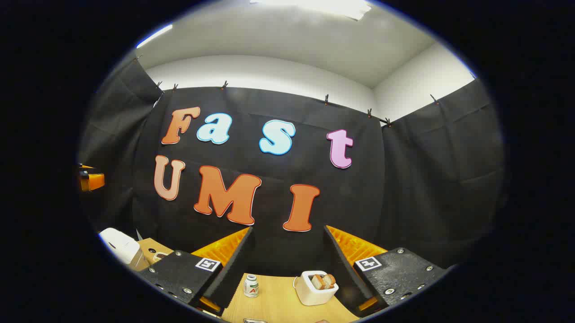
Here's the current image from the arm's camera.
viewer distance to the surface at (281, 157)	81.2 centimeters.
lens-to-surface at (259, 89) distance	93.5 centimeters.
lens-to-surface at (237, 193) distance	72.0 centimeters.
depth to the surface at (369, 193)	81.8 centimeters.
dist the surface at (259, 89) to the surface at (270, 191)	83.7 centimeters.
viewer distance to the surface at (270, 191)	74.8 centimeters.
